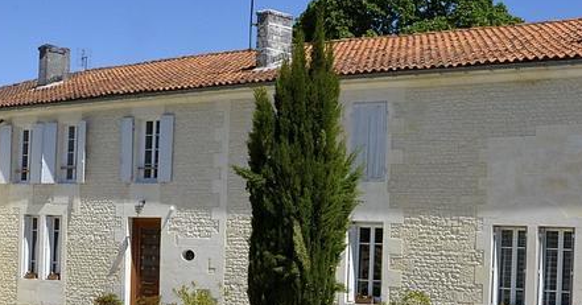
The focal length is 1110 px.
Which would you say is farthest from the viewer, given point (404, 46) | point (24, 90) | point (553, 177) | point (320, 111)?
point (24, 90)

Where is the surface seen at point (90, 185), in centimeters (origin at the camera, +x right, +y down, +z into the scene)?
(-388, 64, 2163)

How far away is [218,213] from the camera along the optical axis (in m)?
19.4

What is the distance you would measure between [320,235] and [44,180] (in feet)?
39.0

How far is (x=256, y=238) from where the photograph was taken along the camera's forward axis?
38.6 ft

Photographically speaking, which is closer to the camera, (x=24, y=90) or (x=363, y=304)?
(x=363, y=304)

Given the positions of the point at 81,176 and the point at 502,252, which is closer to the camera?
the point at 502,252

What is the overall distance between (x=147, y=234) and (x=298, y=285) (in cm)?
973

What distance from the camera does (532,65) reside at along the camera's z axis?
1537cm

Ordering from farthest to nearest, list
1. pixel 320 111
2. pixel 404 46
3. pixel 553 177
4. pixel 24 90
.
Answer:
1. pixel 24 90
2. pixel 404 46
3. pixel 553 177
4. pixel 320 111

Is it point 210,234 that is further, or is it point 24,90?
point 24,90

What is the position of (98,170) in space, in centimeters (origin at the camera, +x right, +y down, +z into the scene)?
(-372, 36, 2160)

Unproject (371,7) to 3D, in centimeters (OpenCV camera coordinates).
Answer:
(241, -433, 3296)

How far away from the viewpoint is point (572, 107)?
49.7 feet

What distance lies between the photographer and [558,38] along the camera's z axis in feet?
54.7

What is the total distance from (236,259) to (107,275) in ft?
11.1

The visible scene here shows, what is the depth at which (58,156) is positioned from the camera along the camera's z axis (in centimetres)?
2232

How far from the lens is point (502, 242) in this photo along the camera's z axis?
15803mm

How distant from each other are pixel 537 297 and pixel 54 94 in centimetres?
1183

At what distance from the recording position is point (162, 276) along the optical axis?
2015 centimetres

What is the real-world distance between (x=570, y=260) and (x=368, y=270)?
3.43 m

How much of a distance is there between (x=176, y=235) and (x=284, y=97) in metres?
8.76

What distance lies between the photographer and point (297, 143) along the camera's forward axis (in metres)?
11.7
